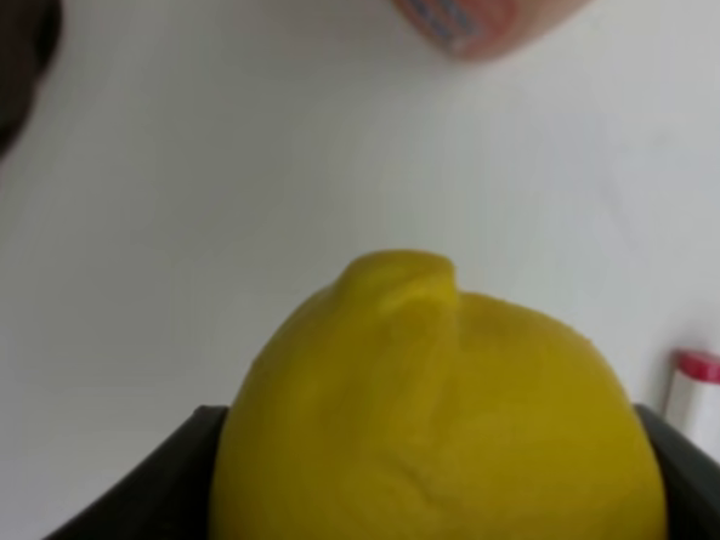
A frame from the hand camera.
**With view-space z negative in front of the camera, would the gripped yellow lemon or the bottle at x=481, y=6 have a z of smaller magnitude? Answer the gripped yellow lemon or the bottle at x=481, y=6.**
the gripped yellow lemon

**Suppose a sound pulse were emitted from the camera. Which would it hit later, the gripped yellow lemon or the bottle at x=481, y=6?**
the bottle

